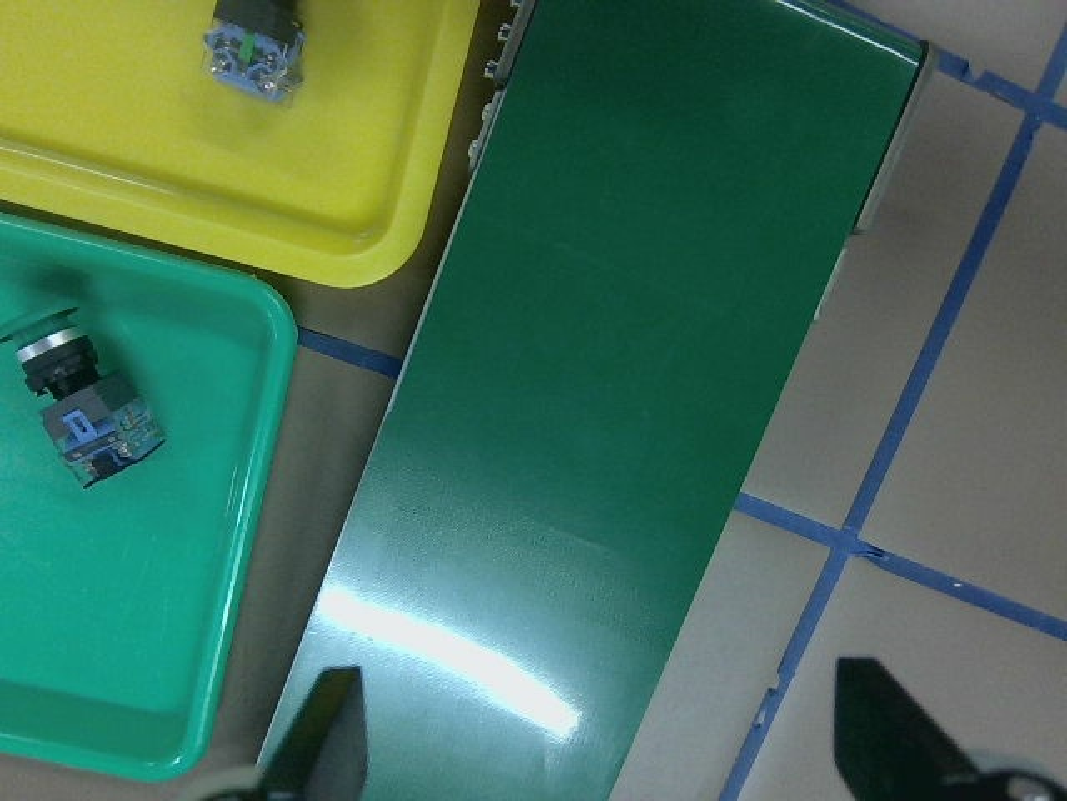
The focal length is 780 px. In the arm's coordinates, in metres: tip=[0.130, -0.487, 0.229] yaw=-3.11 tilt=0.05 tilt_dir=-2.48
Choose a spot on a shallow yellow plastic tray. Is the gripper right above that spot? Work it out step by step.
Shallow yellow plastic tray: at (120, 137)
Going straight down, the gripper lands at: (551, 506)
Gap right in the image ~ -0.193 m
Gap up in the image ~ 0.166 m
Image right, in the arm's axes = (cos(yaw), sin(yaw)) = (cos(-3.11), sin(-3.11)) = (-1.000, -0.032)
Image up, in the arm's axes = (-sin(yaw), cos(yaw)) = (0.032, -1.000)
Move = gap right * image right + gap up * image up = -0.193 * (-1.000, -0.032) + 0.166 * (0.032, -1.000) = (0.198, -0.160) m
New position = tip + move = (0.130, -0.487) + (0.198, -0.160) = (0.328, -0.647) m
Length of the move = sqrt(0.198**2 + (-0.160)**2) = 0.255 m
Lined up (within 0.02 m)? 0.255 >= 0.02, so no
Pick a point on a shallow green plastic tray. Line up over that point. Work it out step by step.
Shallow green plastic tray: at (124, 568)
Going straight down, the gripper lands at: (551, 506)
Gap right in the image ~ -0.209 m
Gap up in the image ~ -0.039 m
Image right, in the arm's axes = (cos(yaw), sin(yaw)) = (cos(-3.11), sin(-3.11)) = (-1.000, -0.032)
Image up, in the arm's axes = (-sin(yaw), cos(yaw)) = (0.032, -1.000)
Move = gap right * image right + gap up * image up = -0.209 * (-1.000, -0.032) + (-0.039) * (0.032, -1.000) = (0.208, 0.046) m
New position = tip + move = (0.130, -0.487) + (0.208, 0.046) = (0.338, -0.441) m
Length of the move = sqrt(0.208**2 + 0.046**2) = 0.213 m
Lined up before moving (within 0.02 m)? 0.213 >= 0.02, so no
